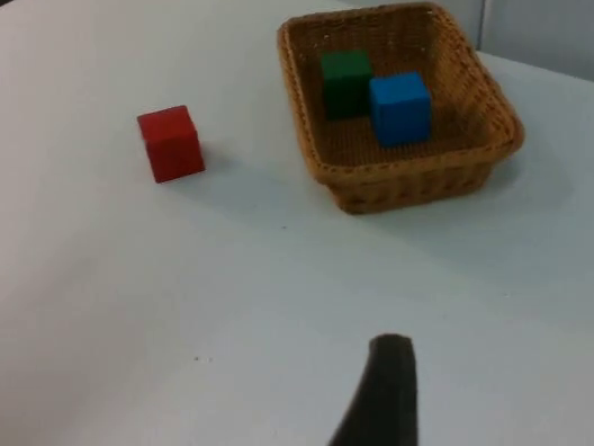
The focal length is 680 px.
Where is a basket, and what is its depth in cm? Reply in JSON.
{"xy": [416, 181], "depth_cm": 59.6}
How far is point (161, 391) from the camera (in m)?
0.49
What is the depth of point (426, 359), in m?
0.51
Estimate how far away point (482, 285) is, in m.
0.56
